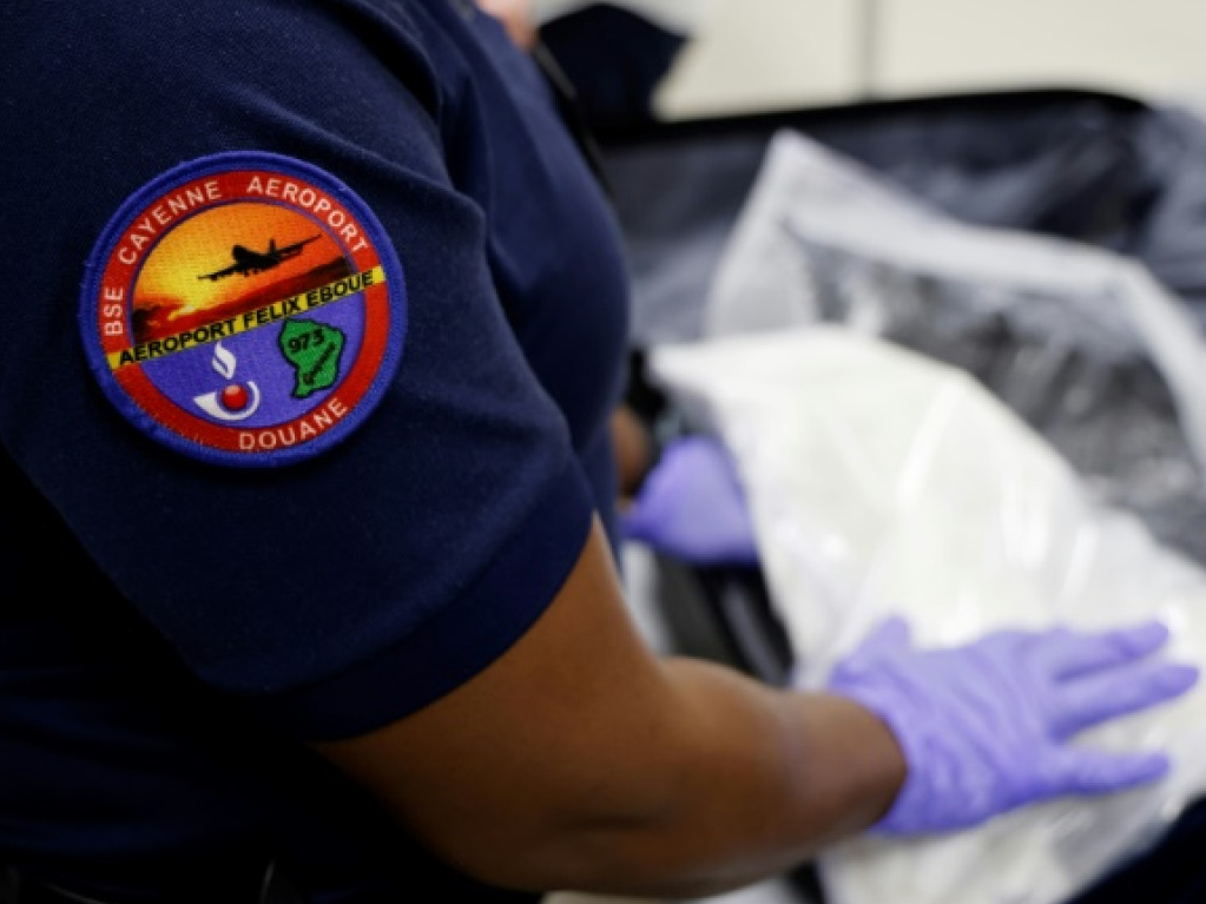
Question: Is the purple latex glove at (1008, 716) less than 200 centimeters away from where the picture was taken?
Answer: Yes

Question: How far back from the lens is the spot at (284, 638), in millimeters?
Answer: 678 millimeters

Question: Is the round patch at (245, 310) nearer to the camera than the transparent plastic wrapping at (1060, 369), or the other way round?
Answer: The round patch

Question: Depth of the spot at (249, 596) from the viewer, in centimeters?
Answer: 66.9 centimeters

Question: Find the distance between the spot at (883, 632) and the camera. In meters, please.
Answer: 1.026 meters

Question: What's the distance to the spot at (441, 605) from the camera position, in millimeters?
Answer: 683 millimeters

